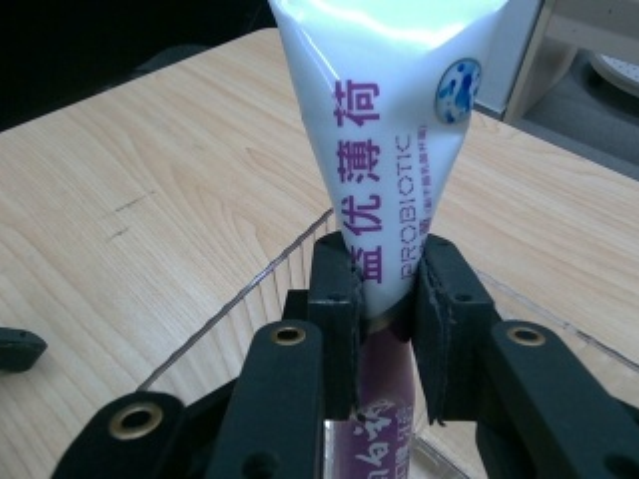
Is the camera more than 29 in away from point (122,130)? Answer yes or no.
No
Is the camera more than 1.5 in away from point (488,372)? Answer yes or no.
Yes
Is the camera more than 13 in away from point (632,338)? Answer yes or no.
No
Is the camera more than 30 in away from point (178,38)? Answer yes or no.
Yes
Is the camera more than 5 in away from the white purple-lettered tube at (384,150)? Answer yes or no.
No
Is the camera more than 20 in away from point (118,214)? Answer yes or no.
No
